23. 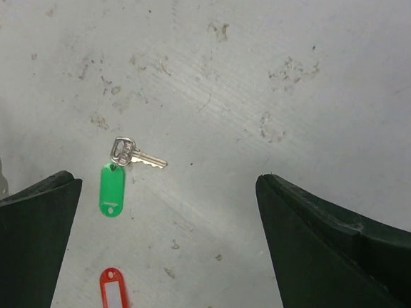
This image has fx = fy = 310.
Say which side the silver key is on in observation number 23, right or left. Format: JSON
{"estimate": "left"}
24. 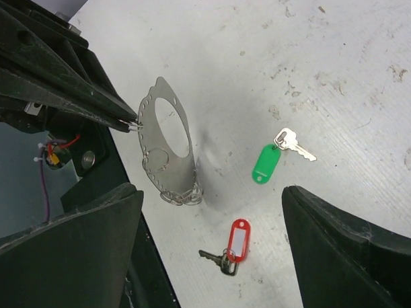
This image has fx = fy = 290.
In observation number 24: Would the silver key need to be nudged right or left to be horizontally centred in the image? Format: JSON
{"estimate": "left"}
